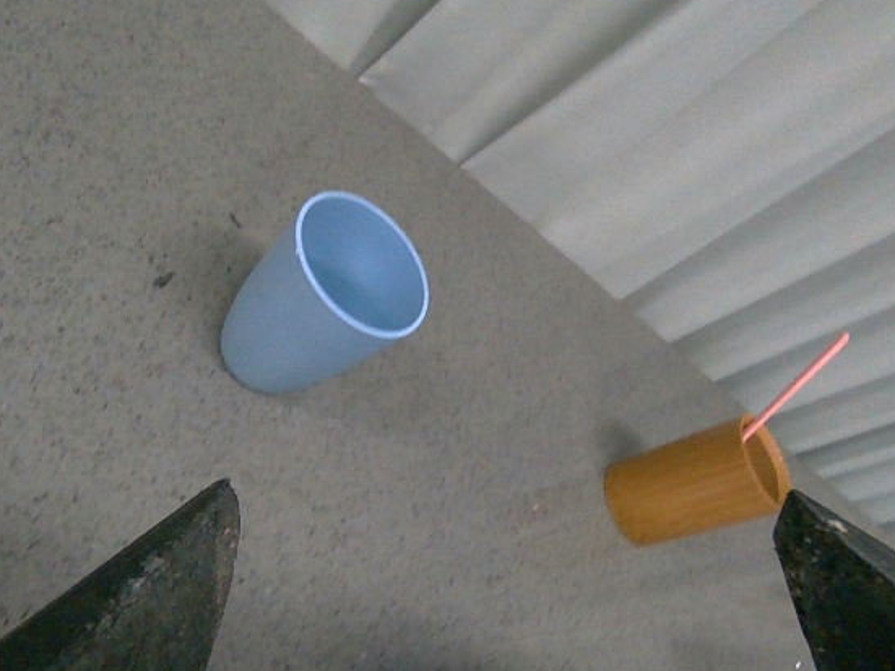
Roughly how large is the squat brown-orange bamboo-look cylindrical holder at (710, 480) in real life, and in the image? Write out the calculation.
Real span ≈ 14.3 cm
Opposite edges: (613, 515), (782, 455)
Apparent span = √((782 - 613)² + (515 - 455)²) = 179 px
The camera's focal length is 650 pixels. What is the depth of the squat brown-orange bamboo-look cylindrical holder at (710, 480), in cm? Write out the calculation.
Distance = focal length · real span / apparent span = 650 · 14.3 / 179 = 51.9 cm
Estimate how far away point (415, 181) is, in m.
0.564
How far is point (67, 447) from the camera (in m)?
0.280
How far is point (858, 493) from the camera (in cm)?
100.4
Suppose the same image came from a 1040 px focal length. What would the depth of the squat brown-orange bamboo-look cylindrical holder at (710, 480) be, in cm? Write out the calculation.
Distance = focal length · real span / apparent span = 1040 · 14.3 / 179 = 83.1 cm
